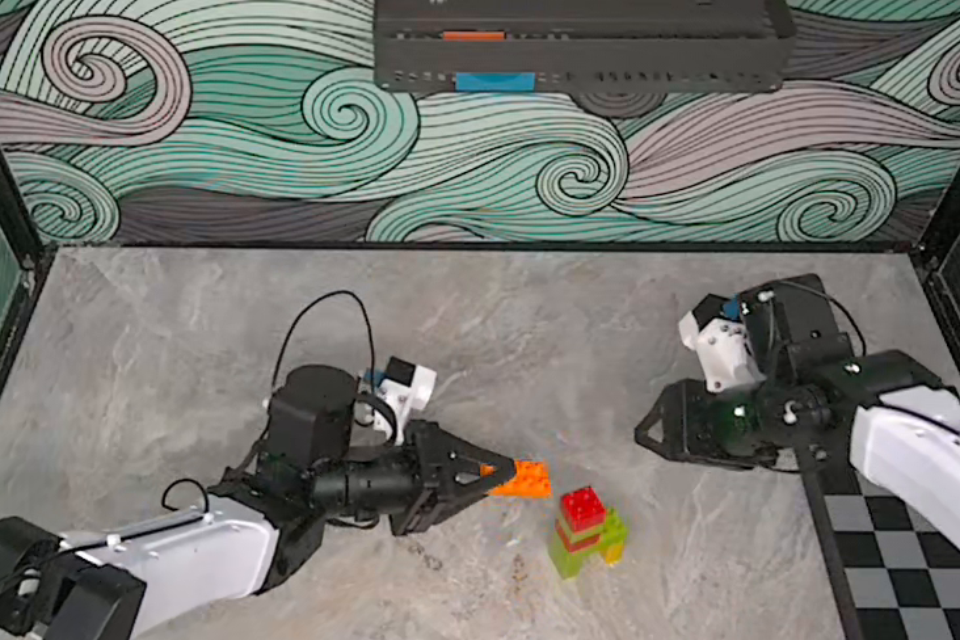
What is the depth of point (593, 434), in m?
1.066
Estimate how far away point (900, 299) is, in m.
1.190
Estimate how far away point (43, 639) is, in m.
0.516
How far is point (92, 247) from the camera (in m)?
1.262
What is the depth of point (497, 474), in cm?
82.3
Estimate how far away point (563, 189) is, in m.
1.221
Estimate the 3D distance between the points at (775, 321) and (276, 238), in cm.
71.8
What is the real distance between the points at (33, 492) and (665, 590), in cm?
66.1
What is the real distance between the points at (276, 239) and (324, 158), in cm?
14.2
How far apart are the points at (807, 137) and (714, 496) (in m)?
0.456
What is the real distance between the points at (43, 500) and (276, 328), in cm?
32.7
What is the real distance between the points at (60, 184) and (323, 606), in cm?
64.8
